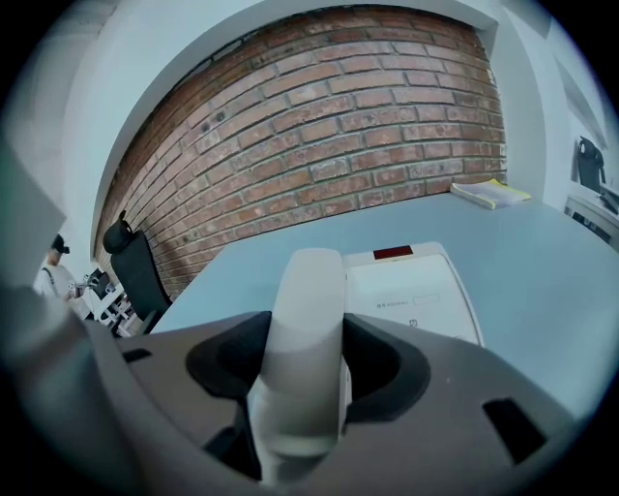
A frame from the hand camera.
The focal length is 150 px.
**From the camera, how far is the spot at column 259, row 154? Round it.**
16 in.

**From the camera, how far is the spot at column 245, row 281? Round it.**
12 in.

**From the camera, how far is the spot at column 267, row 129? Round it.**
14 in.

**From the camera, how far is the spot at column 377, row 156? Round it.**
14 in.

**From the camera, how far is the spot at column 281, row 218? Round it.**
20 in.

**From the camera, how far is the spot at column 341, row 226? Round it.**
16 in.

